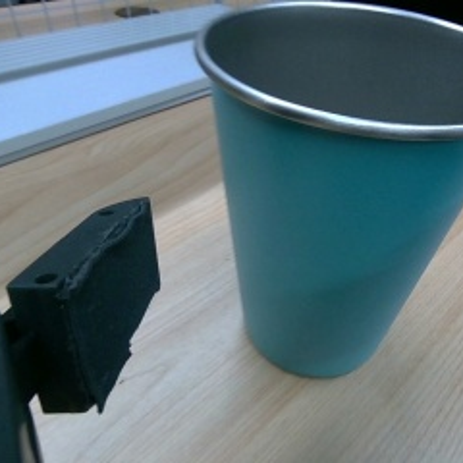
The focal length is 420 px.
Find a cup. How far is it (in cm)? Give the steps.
Location: (344, 222)
Opposite edges: (212, 86), (441, 240)
Span in pixels = sqrt((441 - 212)^2 + (240 - 86)^2) = 276 px
Actual span ≈ 6.9 cm
Depth = focal length * actual span / span in pixels = 420 * 6.9 / 276 = 10.5 cm
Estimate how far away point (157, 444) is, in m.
0.14
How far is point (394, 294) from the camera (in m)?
0.13
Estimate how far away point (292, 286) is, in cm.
12.1
